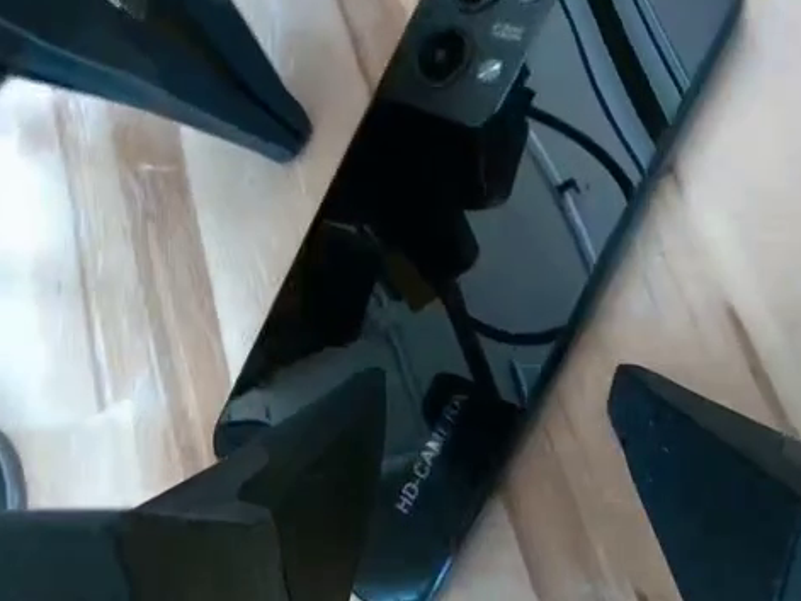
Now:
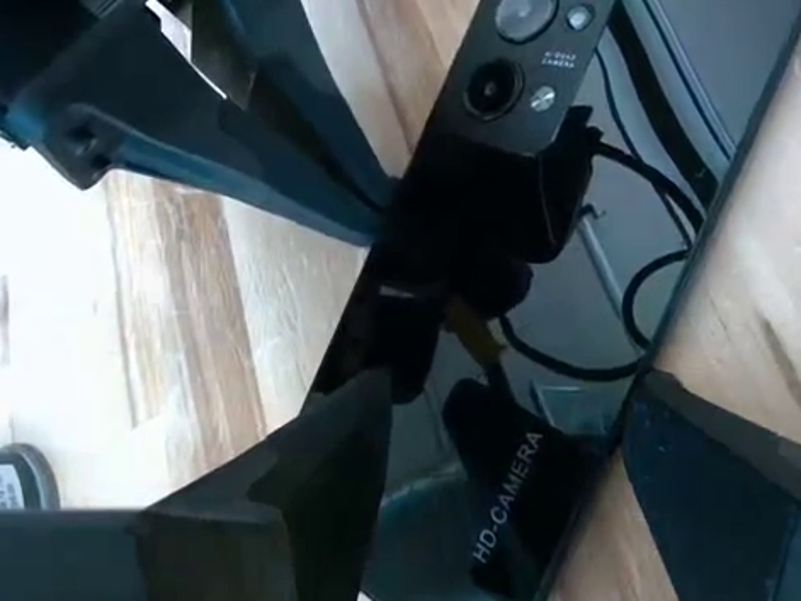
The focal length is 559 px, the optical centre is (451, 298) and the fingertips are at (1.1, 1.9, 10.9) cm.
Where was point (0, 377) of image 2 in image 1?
out of view
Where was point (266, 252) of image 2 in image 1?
[234, 231]
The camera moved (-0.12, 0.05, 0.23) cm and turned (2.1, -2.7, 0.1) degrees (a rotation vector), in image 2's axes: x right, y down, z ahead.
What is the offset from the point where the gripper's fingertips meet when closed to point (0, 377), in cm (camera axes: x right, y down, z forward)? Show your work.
In image 1: out of view, so can't triangulate
Estimated depth ~ 25.7 cm
Right of the camera ~ -21.0 cm
Down from the camera ~ 3.7 cm
From the fingertips = (right, down, depth) - fingertips = (-21.0, 3.7, 25.7) - (1.1, 1.9, 10.9) = (-22.1, 1.8, 14.8) cm
Between the fingers? no
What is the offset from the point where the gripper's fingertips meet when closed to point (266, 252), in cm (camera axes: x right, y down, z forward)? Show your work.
In image 1: (234, 231)
Lens distortion: small
Corrected for the turn = (234, 231) rotated by (-2.1, 2.7, -0.1) degrees = (264, 253)
Shift in x = 264 - 266 = -2 px, too small to triangulate
Estimated depth ~ 18.1 cm
Right of the camera = (x - centre x) * depth / focal length = (266 - 451) * 18.1 / 559 = -6.0 cm
Down from the camera = (y - centre y) * depth / focal length = (252 - 298) * 18.1 / 559 = -1.5 cm
From the fingertips = (right, down, depth) - fingertips = (-6.0, -1.5, 18.1) - (1.1, 1.9, 10.9) = (-7.1, -3.4, 7.2) cm
Between the fingers? no
